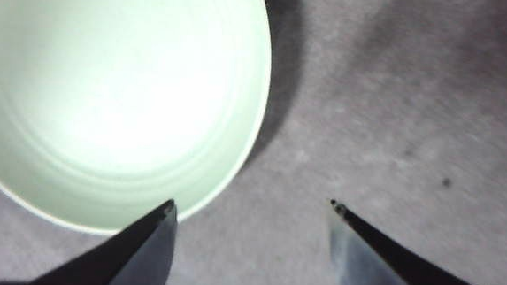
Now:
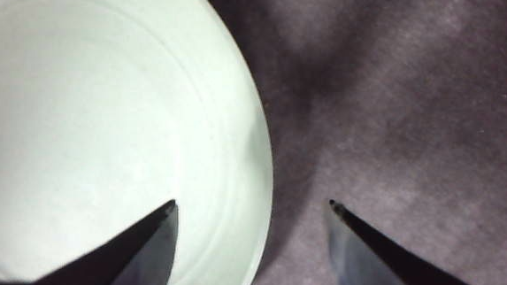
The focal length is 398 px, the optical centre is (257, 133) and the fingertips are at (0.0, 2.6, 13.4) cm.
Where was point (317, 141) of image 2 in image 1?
[308, 33]
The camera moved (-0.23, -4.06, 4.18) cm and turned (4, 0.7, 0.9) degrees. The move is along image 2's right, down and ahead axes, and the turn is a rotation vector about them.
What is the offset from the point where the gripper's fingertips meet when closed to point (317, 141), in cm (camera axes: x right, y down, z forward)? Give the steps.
Same point in image 1: (308, 33)
Lens distortion: small
Corrected for the turn = (308, 33) rotated by (-4, -0.7, -0.9) degrees = (301, 61)
Parallax in y = 61 - 141 = -80 px
Pixels from centre = 61 - 133 = -72 px
Depth = (focal length × move down - pixels from centre × move ahead) / parallax = (398 × (-4.06) - (-72) × 4.18) / (-80) = (-1615.88 - (-300.96)) / (-80) = -1314.92 / (-80) = 16.4 cm
Right of the camera = (x - centre x) × depth / focal length = (317 - 257) × 16.4 / 398 = 2.5 cm
Down from the camera = (y - centre y) × depth / focal length = (141 - 133) × 16.4 / 398 = 0.3 cm
From the fingertips = (right, down, depth) - fingertips = (2.5, 0.3, 16.4) - (0.0, 2.6, 13.4) = (2.5, -2.3, 3.0) cm
Is that point where the fingertips would close? no
